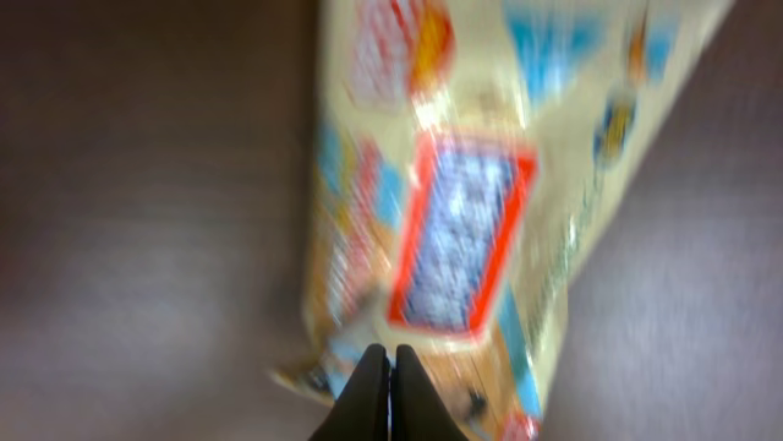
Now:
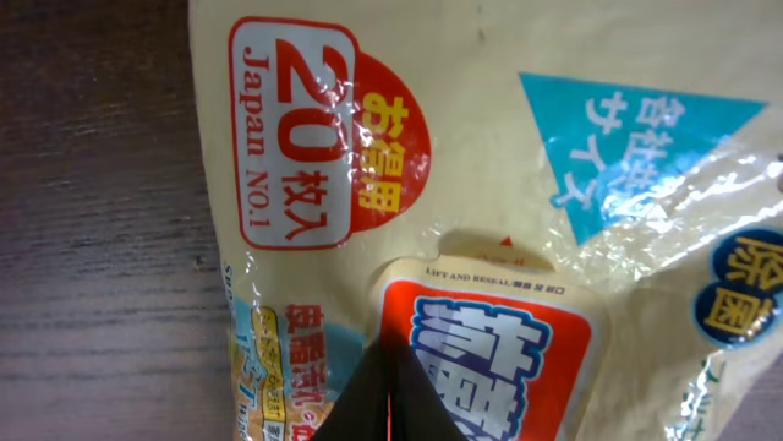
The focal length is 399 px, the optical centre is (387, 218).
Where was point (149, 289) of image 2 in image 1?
[254, 143]
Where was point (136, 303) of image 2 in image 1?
[244, 153]
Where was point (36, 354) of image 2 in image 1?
[174, 188]
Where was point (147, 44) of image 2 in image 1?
out of view
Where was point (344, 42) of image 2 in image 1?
out of view
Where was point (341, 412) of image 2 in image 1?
on the gripper
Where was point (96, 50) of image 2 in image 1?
out of view
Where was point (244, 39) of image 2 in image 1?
out of view
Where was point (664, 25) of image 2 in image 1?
out of view
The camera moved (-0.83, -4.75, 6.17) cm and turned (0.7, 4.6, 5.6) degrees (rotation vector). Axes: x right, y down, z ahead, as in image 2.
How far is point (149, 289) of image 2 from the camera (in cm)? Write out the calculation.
Match in image 1: (254, 143)
Lens distortion: small
Corrected for the turn = (254, 143) rotated by (-0.7, -4.6, -5.6) degrees = (211, 161)
Disparity in y = 161 − 289 = -128 px
Pixels from centre = 161 − 218 = -57 px
Depth = (focal length × move down − pixels from centre × move ahead) ÷ disparity = (399 × (-4.75) − (-57) × 6.17) ÷ (-128) = (-1895.25 − (-351.69)) ÷ (-128) = -1543.56 ÷ (-128) = 12.1 cm
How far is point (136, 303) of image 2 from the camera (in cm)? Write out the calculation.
Match in image 1: (244, 153)
Lens distortion: small
Corrected for the turn = (244, 153) rotated by (-0.7, -4.6, -5.6) degrees = (201, 172)
Disparity in y = 172 − 303 = -131 px
Pixels from centre = 172 − 218 = -46 px
Depth = (focal length × move down − pixels from centre × move ahead) ÷ disparity = (399 × (-4.75) − (-46) × 6.17) ÷ (-131) = (-1895.25 − (-283.82)) ÷ (-131) = -1611.43 ÷ (-131) = 12.3 cm
